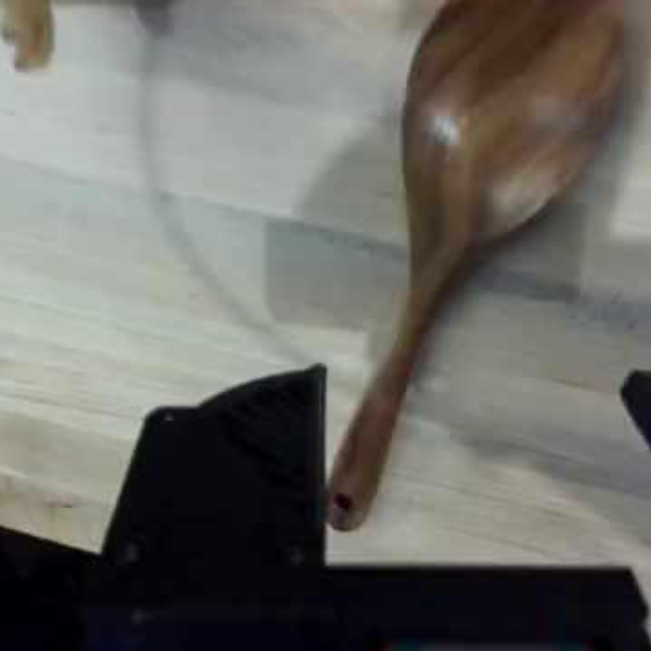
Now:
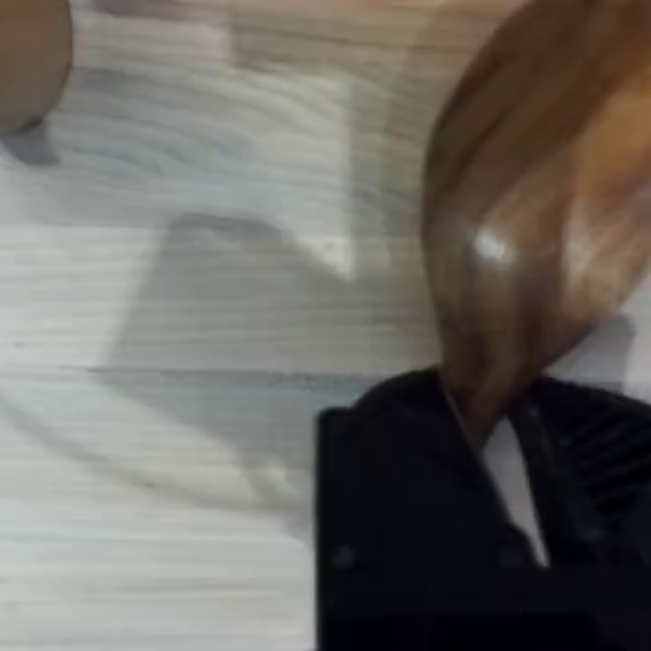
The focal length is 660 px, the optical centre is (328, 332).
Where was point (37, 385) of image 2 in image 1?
[128, 200]
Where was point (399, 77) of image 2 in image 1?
[427, 1]
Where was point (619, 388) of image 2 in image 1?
[562, 285]
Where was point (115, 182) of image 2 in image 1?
[210, 51]
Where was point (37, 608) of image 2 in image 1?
[96, 382]
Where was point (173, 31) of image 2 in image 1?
out of view
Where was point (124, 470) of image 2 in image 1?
[178, 281]
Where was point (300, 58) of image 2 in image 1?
out of view
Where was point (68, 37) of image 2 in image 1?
out of view
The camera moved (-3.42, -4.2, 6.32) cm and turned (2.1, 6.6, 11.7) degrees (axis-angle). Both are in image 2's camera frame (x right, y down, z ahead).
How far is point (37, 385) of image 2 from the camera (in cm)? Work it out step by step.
Same point in image 1: (128, 200)
Lens distortion: small
Without the rotation = (128, 200) rotated by (-2.1, -6.6, -11.7) degrees = (22, 272)
Parallax in y = 272 - 385 = -113 px
Pixels from centre = 272 - 332 = -60 px
Depth = (focal length × move down - pixels from centre × move ahead) / parallax = (660 × (-4.2) - (-60) × 6.32) / (-113) = (-2772 - (-379.2)) / (-113) = -2392.8 / (-113) = 21.2 cm
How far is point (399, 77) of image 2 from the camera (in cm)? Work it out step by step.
Same point in image 1: (427, 1)
Lens distortion: small
Without the rotation = (427, 1) rotated by (-2.1, -6.6, -11.7) degrees = (285, 27)
Parallax in x = 285 - 399 = -114 px
Pixels from centre = 285 - 328 = -43 px
Depth = (focal length × move right - pixels from centre × move ahead) / parallax = (660 × (-3.42) - (-43) × 6.32) / (-114) = (-2257.2 - (-271.76)) / (-114) = -1985.44 / (-114) = 17.4 cm
